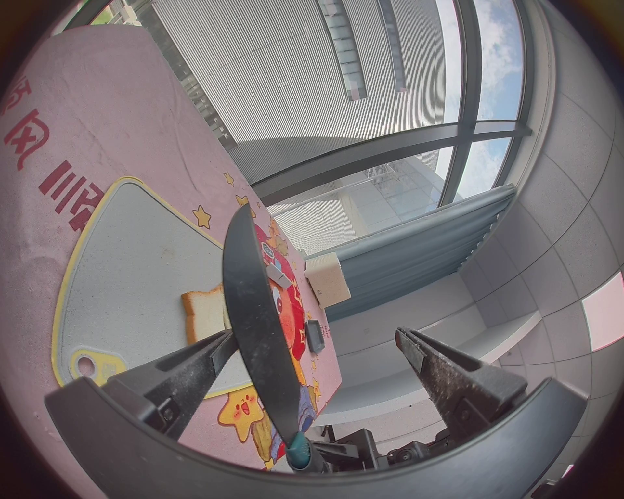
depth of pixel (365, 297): 2.2 metres
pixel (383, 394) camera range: 2.0 metres
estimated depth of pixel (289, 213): 1.1 metres
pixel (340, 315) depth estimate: 2.7 metres
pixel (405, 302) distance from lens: 2.6 metres
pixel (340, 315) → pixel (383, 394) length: 1.5 metres
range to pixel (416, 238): 1.2 metres
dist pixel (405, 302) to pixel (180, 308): 3.2 metres
